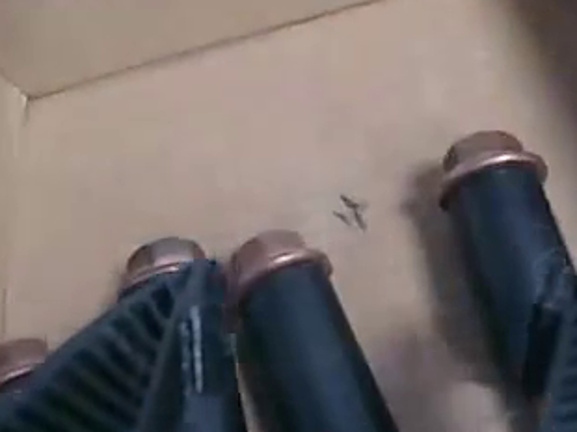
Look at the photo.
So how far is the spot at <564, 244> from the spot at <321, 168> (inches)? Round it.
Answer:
2 in
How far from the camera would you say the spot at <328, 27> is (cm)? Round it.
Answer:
20 cm
